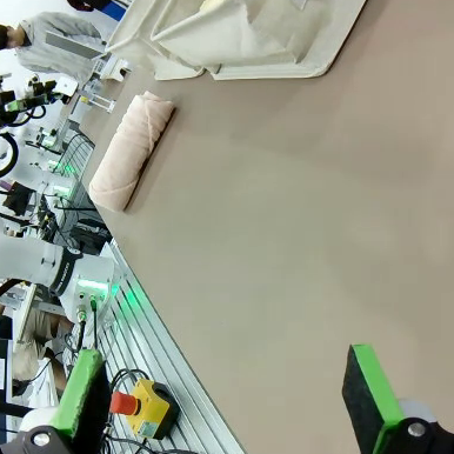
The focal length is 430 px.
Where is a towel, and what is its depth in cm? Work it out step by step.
Position in the image: (113, 184)
Opposite edges: (102, 206), (156, 96)
Size in pixels = sqrt((156 - 102)^2 + (206 - 96)^2) = 123 px
Real size: about 21.3 cm
Depth = focal length * real size / size in pixels = 430 * 21.3 / 123 = 74.5 cm
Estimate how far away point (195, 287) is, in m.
0.467
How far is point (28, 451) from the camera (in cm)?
8.8
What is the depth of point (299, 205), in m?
0.371
